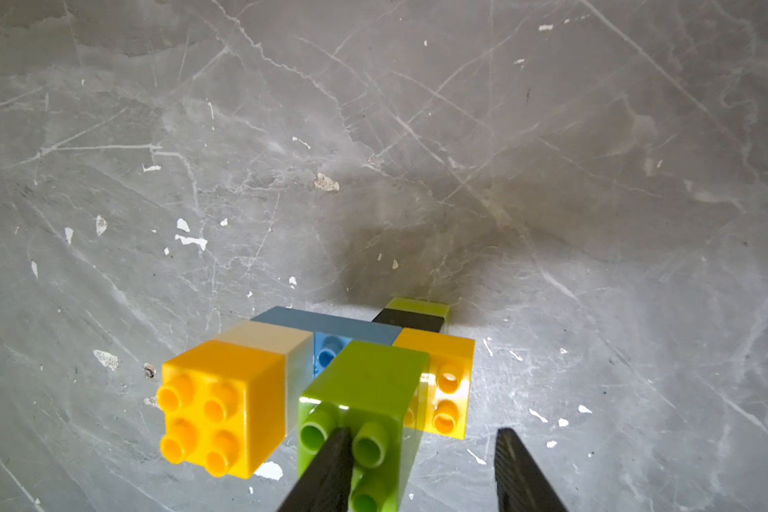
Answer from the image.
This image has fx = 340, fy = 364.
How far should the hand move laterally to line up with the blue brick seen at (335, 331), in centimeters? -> 3.5 centimeters left
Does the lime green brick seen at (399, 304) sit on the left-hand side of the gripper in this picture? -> Yes
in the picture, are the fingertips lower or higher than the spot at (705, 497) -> Higher
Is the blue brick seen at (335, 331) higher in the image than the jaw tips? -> Yes
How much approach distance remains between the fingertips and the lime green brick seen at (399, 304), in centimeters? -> 8.6 centimeters
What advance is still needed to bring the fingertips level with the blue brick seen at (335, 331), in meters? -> 0.045 meters
